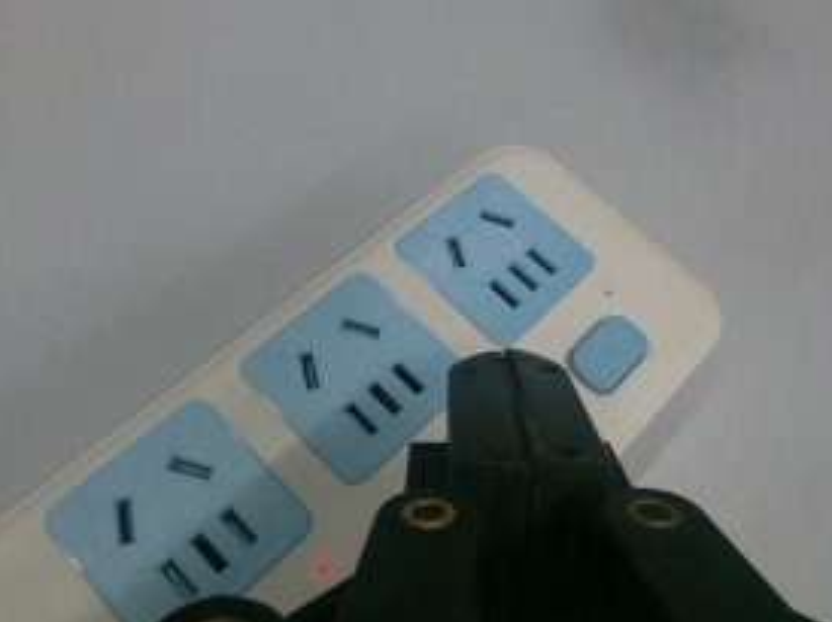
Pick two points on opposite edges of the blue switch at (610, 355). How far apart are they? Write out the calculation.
Physical span ≈ 1.3 cm
Edges: (587, 332), (630, 375)
Apparent span = √((630 − 587)² + (375 − 332)²) = 61 px
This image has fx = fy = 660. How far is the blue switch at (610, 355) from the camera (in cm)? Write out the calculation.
Distance = focal length × physical span ÷ apparent span = 660 × 1.3 ÷ 61 = 14.1 cm
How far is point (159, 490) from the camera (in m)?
0.12
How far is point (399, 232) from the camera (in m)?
0.15
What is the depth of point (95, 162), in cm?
17.7
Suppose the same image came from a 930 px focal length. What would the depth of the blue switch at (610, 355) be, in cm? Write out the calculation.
Distance = focal length × physical span ÷ apparent span = 930 × 1.3 ÷ 61 = 19.8 cm
